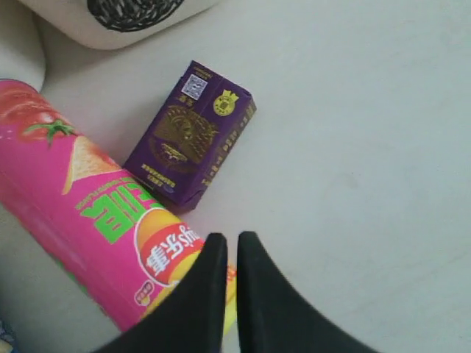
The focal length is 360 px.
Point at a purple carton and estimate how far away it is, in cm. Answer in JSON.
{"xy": [192, 132], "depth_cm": 23.2}
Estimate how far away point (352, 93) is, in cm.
25.3
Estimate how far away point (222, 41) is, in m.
0.280
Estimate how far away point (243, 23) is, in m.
0.280
